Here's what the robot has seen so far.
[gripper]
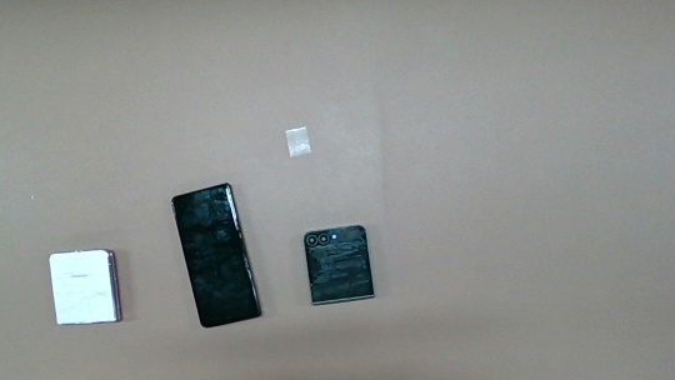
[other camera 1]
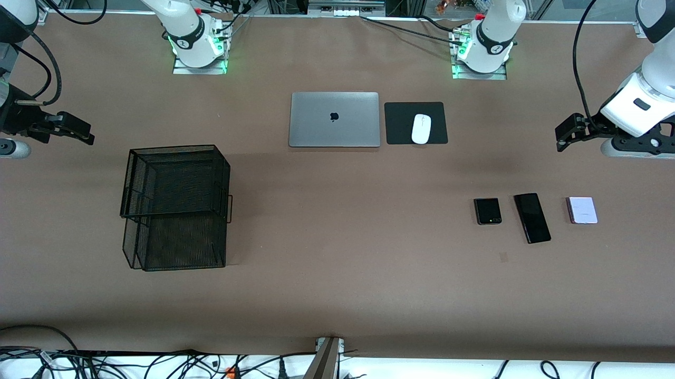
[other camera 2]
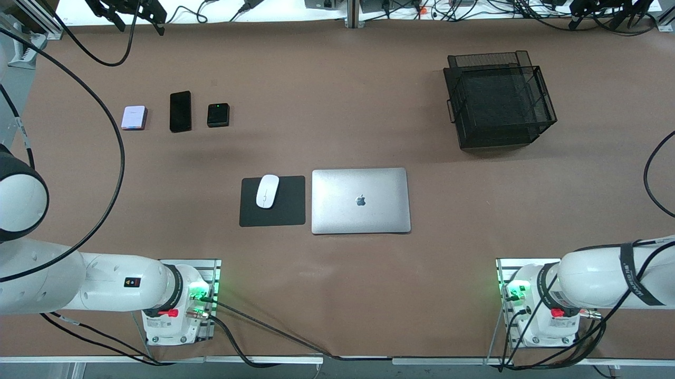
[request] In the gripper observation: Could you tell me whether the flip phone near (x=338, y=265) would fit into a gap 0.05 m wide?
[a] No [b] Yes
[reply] a
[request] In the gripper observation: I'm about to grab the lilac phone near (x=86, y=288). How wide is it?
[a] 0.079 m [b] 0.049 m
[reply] a
